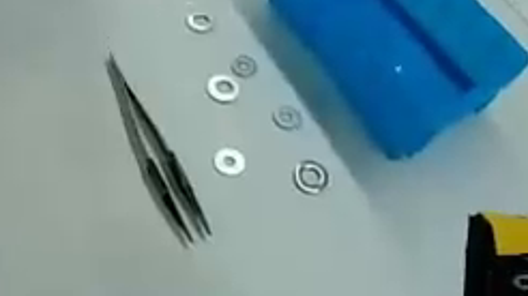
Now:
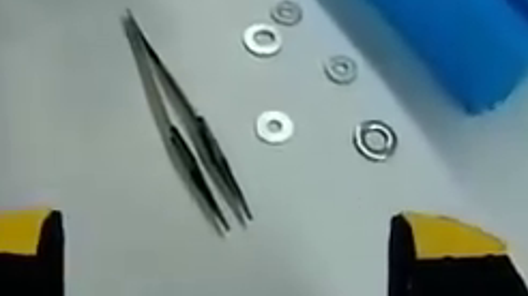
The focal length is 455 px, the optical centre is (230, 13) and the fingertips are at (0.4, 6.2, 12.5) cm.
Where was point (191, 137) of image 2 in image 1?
[163, 168]
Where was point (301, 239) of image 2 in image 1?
[248, 257]
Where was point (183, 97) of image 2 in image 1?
[157, 134]
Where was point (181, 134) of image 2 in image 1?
[155, 164]
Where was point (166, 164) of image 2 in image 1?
[142, 187]
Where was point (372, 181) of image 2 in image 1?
[306, 211]
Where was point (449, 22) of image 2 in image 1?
[380, 86]
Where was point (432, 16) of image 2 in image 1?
[367, 79]
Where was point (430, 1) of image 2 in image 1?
[366, 67]
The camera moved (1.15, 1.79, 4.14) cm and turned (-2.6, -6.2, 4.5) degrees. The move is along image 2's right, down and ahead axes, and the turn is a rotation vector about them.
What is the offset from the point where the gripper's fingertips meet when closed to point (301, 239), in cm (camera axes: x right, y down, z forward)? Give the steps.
Match in image 1: (248, 257)
Lens distortion: too large to triangulate
Estimated depth ~ 15.4 cm
Right of the camera ~ 2.6 cm
Down from the camera ~ 8.5 cm
From the fingertips = (right, down, depth) - fingertips = (2.6, 8.5, 15.4) - (0.4, 6.2, 12.5) = (2.2, 2.3, 2.9) cm
Between the fingers? no
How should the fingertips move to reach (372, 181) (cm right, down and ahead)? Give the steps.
Match in image 1: (306, 211)
Lens distortion: too large to triangulate
Estimated depth ~ 17.2 cm
Right of the camera ~ 5.8 cm
Down from the camera ~ 6.9 cm
From the fingertips = (right, down, depth) - fingertips = (5.8, 6.9, 17.2) - (0.4, 6.2, 12.5) = (5.4, 0.7, 4.7) cm
Between the fingers? no
